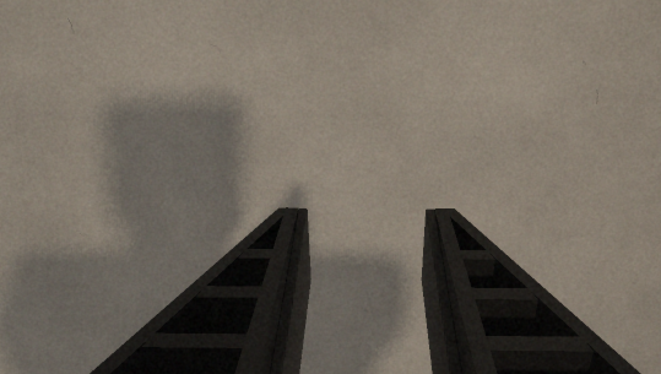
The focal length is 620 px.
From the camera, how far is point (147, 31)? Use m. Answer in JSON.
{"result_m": 0.181}
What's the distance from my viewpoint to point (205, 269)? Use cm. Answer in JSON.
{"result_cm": 22.7}
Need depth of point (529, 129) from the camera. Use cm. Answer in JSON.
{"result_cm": 18.7}
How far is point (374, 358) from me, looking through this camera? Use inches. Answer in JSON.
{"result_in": 9.6}
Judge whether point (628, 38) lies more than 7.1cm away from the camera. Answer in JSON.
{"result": true}
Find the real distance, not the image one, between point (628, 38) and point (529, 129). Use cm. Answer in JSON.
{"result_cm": 3.8}
